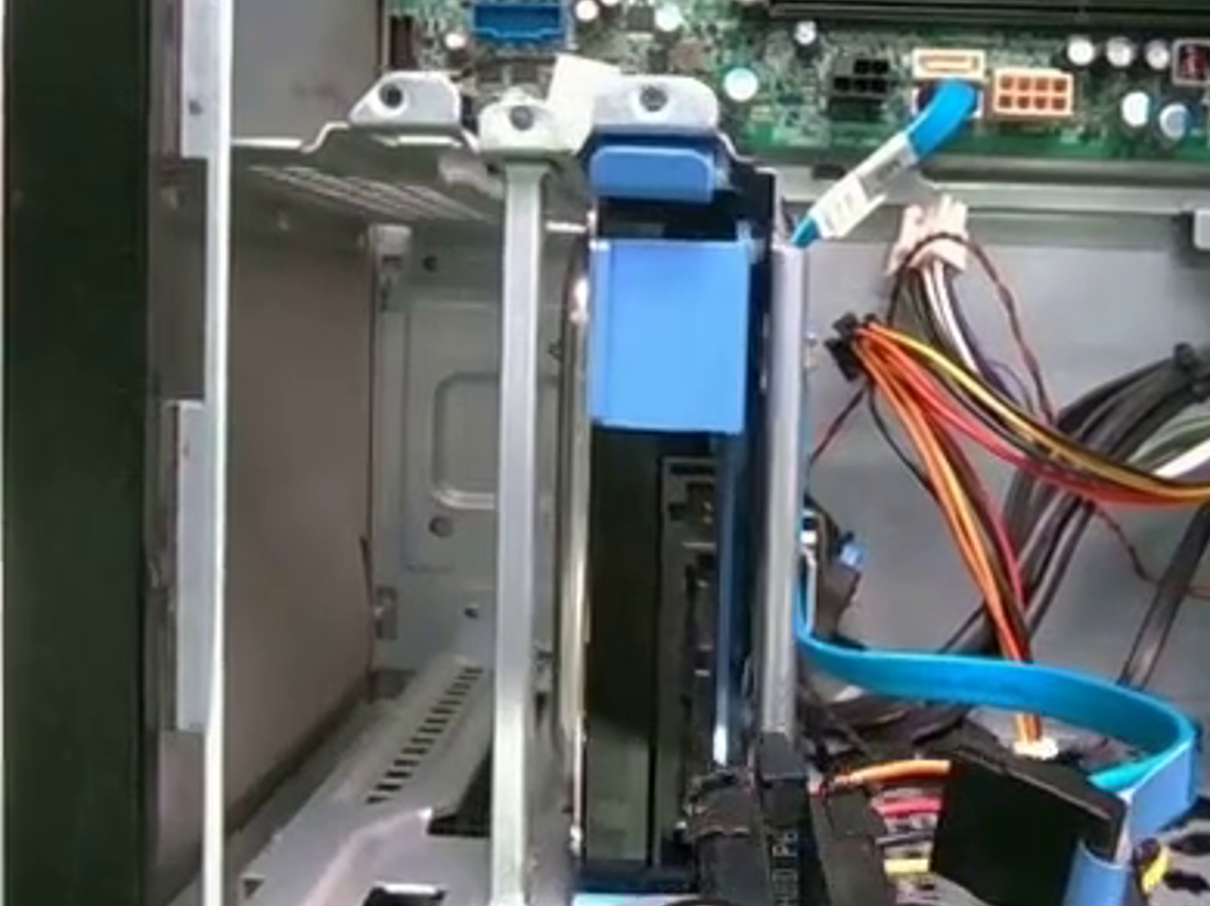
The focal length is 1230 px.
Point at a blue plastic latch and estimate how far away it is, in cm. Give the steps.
Pixel: (668, 333)
Edges: (666, 428), (673, 242)
Apparent span = √((673 - 666)² + (428 - 242)²) = 186 px
Physical span ≈ 2.6 cm
Depth = focal length · physical span / apparent span = 1230 · 2.6 / 186 = 17.2 cm
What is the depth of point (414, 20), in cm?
30.8
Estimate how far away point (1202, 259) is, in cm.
31.8
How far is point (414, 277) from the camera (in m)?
0.326
